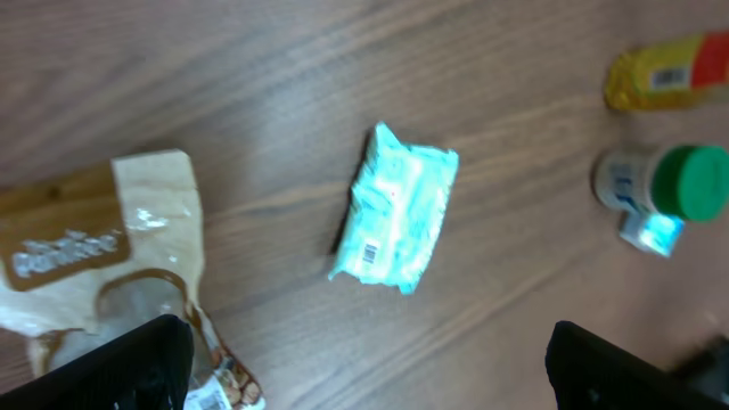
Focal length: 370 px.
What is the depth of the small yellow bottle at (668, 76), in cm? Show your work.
Real size ≈ 5.9 cm
Opposite edges: (663, 43), (674, 108)
Size in pixels = √((674 − 663)² + (108 − 43)²) = 66 px
Distance = focal length × real size / size in pixels = 370 × 5.9 / 66 = 33.1 cm
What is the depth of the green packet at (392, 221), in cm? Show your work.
Real size ≈ 11.4 cm
Opposite edges: (375, 282), (414, 144)
Size in pixels = √((414 − 375)² + (282 − 144)²) = 143 px
Distance = focal length × real size / size in pixels = 370 × 11.4 / 143 = 29.5 cm
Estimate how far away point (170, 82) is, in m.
0.254
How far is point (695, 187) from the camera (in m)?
0.306
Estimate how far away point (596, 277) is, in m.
0.405
